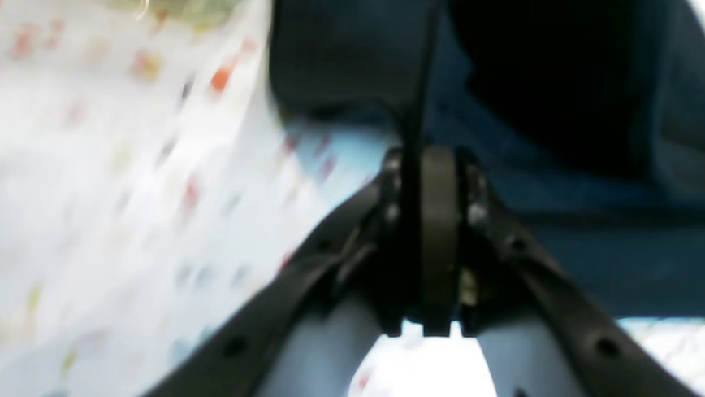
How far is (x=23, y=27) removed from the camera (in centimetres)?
23.2

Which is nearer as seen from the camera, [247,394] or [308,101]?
[247,394]

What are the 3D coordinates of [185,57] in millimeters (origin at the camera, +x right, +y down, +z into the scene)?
(-85, -73, 248)

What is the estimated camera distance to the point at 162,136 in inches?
9.50

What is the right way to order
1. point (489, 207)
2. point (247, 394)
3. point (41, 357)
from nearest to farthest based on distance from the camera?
point (247, 394) → point (489, 207) → point (41, 357)

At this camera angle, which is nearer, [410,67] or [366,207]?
[366,207]

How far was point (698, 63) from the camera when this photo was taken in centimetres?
34.7

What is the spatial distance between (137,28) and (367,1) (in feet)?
0.396

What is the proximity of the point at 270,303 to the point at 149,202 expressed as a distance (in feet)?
0.605

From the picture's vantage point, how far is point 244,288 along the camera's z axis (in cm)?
24.6

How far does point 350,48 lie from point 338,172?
70 mm

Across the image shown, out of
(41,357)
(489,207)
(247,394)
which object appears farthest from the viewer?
(41,357)

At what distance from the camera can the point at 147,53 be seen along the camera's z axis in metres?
0.244

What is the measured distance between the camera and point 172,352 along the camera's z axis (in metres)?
0.234

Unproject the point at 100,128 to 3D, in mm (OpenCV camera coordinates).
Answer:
(-119, -33, 234)

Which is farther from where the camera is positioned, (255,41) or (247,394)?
(255,41)

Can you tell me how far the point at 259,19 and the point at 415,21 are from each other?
89 mm

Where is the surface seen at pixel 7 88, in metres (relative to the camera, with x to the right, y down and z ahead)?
(-0.154, -0.050, 0.227)

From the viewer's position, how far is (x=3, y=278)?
0.219 meters

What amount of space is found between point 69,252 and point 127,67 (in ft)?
0.304

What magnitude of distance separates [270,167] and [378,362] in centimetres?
12.9

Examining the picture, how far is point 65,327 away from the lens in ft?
0.734

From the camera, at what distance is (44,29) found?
0.768 ft
